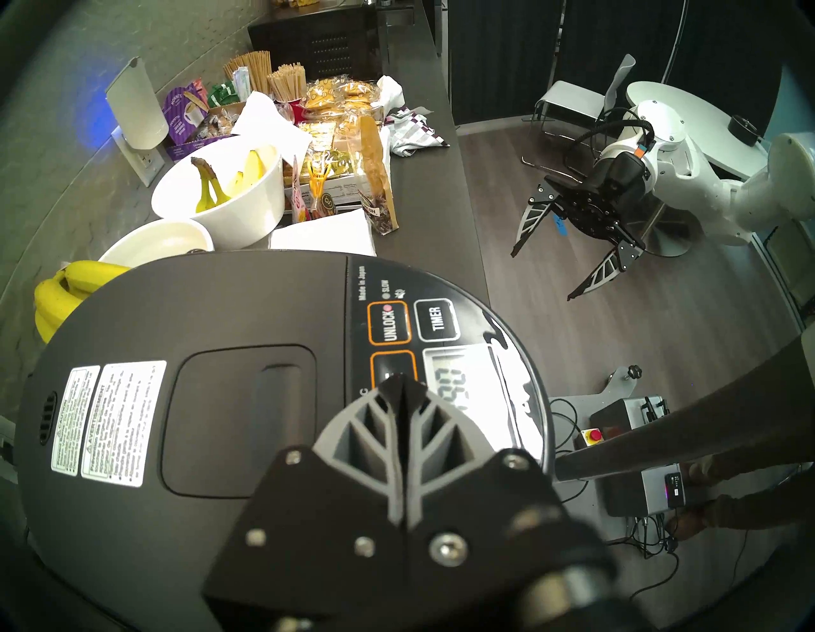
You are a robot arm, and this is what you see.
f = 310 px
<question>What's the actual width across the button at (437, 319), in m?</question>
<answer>0.018 meters</answer>
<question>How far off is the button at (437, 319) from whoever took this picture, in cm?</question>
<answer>13.7 centimeters</answer>
